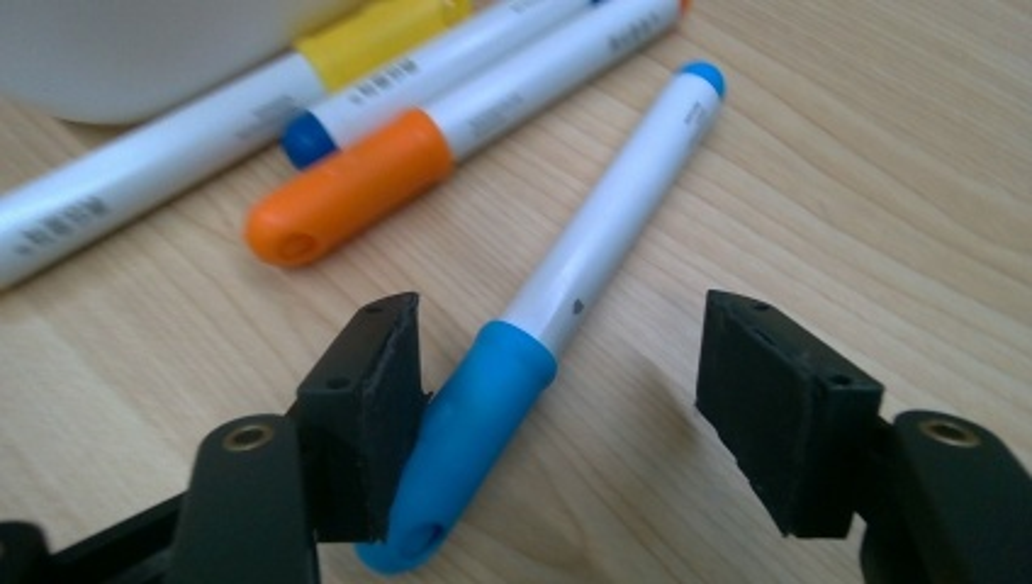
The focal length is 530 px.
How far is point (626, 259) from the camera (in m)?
0.126
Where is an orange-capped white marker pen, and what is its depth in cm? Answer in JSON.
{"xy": [359, 186], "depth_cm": 11.3}
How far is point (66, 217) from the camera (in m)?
0.109
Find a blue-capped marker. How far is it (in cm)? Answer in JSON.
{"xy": [500, 380], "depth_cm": 9.8}
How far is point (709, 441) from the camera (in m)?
0.110
